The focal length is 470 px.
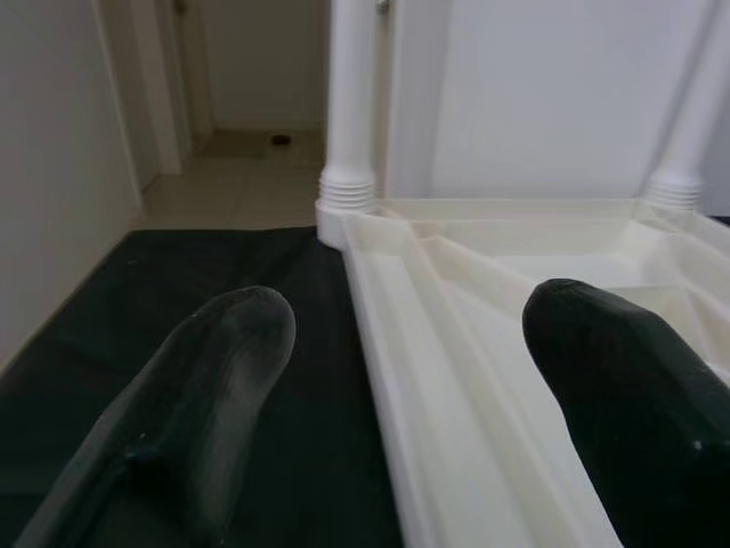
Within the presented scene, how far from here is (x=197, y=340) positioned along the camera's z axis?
7.1 cm

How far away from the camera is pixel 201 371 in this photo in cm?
6.5

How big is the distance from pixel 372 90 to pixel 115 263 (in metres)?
0.24

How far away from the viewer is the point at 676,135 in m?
0.45

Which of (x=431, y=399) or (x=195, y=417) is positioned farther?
(x=431, y=399)

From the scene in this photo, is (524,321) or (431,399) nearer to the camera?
(524,321)

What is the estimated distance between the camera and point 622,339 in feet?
0.23

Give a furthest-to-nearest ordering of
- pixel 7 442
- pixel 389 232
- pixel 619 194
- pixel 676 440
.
pixel 619 194 > pixel 389 232 > pixel 7 442 > pixel 676 440

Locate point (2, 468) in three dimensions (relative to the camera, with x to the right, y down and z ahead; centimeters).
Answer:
(-16.3, 8.6, 20.6)

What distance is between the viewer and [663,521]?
64mm

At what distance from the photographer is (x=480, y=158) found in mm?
451

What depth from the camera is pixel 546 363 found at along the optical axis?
9.5 cm

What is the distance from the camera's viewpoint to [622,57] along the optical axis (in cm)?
42.7

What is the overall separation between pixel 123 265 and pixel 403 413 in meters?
0.26

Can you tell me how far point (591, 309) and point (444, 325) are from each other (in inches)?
7.84

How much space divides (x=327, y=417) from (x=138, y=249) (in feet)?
0.80

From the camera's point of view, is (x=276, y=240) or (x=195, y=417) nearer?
(x=195, y=417)

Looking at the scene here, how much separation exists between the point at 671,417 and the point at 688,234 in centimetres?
44.1

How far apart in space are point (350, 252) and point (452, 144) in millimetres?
166

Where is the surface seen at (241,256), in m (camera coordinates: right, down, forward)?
(-0.104, -0.014, 0.377)

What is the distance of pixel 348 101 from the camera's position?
1.169 feet

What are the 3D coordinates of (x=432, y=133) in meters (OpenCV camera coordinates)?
(0.059, -0.133, 0.437)

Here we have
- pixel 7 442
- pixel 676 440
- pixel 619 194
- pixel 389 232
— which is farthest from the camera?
pixel 619 194
